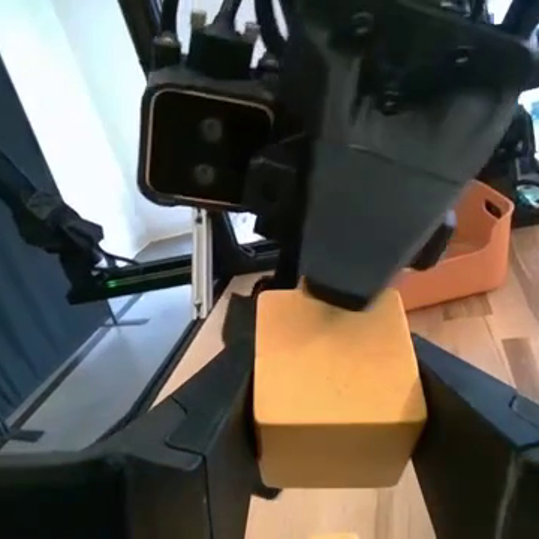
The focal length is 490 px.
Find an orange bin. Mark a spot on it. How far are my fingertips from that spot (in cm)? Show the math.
Where the fingertips would meet: pixel (334, 353), depth ≈ 10.9 cm
Orange bin: pixel (469, 271), depth ≈ 45.3 cm
Forward = object depth − fingertip depth = 45.3 − 10.9 = 34.4 cm
Right of the fingertips ≈ 15.8 cm
Down from the fingertips ≈ -1.7 cm
Straight-line distance = √(forward² + right² + down²) = √(34.4² + 15.8² + (-1.7)²) = 37.9 cm
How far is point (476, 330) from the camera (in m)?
0.42
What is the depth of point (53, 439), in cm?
198.4
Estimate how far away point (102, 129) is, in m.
2.96
